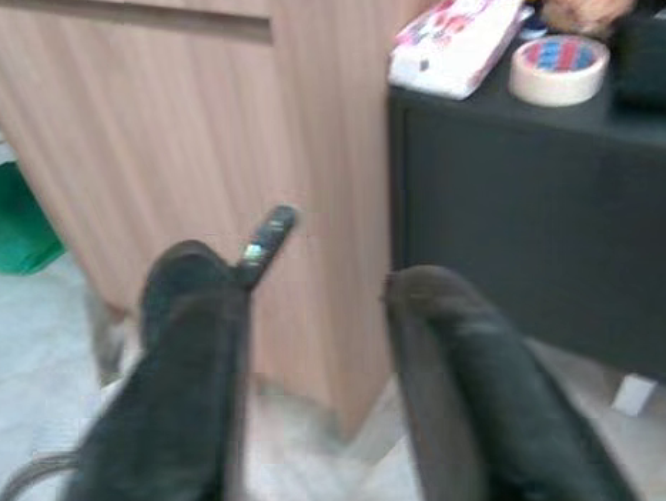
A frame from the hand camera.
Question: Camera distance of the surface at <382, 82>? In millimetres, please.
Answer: 669 millimetres, roughly.

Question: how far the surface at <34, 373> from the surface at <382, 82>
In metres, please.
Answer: About 0.927 metres, straight-line.

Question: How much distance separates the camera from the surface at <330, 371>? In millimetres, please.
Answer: I'd estimate 846 millimetres.

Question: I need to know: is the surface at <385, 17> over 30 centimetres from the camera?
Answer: Yes

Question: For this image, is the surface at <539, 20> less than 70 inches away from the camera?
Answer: Yes

